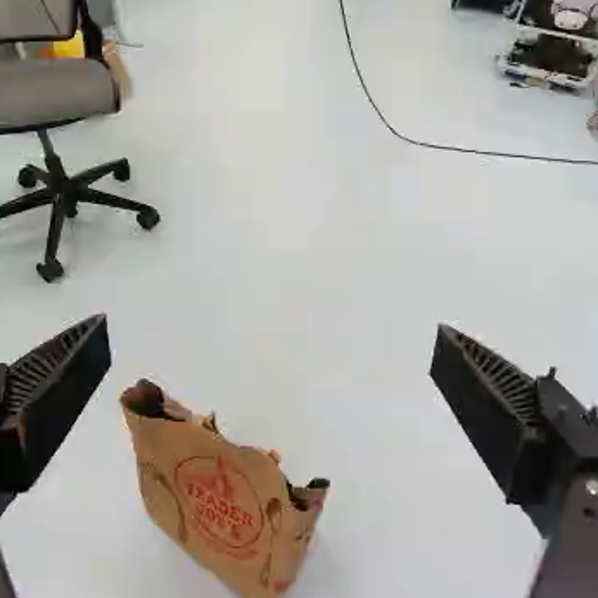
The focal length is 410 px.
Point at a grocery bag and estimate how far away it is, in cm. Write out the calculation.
Location: (222, 505)
Opposite edges: (135, 456), (305, 553)
Apparent span = √((305 − 135)² + (553 − 456)²) = 196 px
Actual span ≈ 32.1 cm
Depth = focal length × actual span ÷ apparent span = 410 × 32.1 ÷ 196 = 67.1 cm
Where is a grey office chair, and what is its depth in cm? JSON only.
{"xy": [2, 12], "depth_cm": 104.5}
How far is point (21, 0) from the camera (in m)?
1.046
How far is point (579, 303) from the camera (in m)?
1.353
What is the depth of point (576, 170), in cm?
200.7
